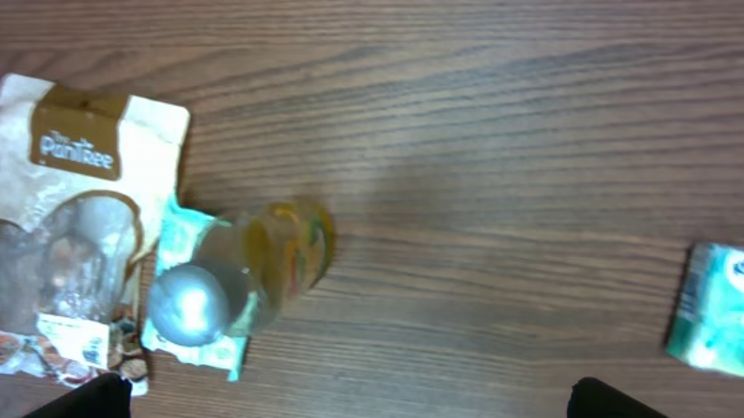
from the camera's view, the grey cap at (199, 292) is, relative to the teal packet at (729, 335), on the left.
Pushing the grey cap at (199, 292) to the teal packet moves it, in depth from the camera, farther
